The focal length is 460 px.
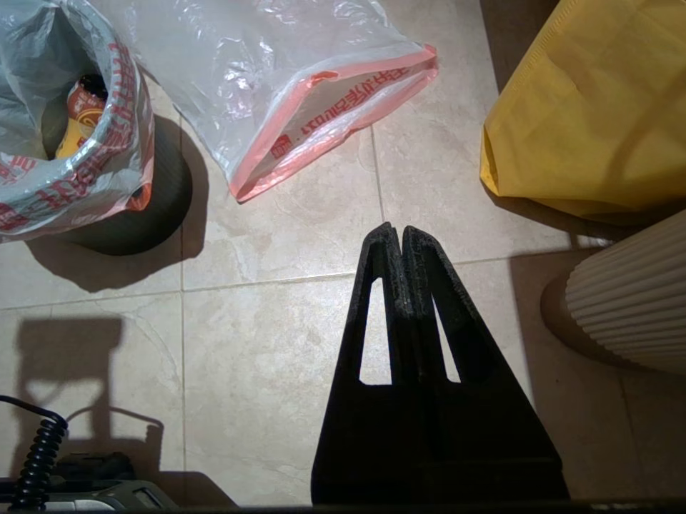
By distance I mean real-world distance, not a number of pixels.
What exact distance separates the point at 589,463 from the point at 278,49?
730mm

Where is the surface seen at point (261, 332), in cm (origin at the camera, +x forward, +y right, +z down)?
(66.2, -11.7, 10.7)

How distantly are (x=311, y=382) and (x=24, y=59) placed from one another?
512mm

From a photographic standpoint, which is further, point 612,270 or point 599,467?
point 599,467

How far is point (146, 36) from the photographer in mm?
685

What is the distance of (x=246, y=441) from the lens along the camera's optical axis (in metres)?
0.625

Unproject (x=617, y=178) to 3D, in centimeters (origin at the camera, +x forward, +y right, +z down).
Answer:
(51.0, 31.3, -9.1)

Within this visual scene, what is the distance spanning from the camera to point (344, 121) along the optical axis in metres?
0.713

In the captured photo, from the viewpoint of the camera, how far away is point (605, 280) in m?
0.483

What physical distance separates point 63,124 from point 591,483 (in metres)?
0.847

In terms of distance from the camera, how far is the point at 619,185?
51.5 cm

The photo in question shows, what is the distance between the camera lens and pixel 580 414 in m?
0.622

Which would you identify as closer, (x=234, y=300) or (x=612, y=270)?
(x=612, y=270)

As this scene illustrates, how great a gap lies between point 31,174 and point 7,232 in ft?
0.206

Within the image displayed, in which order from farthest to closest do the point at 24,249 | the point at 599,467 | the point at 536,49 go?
1. the point at 24,249
2. the point at 599,467
3. the point at 536,49

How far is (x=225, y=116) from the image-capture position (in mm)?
681

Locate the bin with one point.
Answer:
[151, 207]

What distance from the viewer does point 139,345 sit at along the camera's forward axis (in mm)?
663
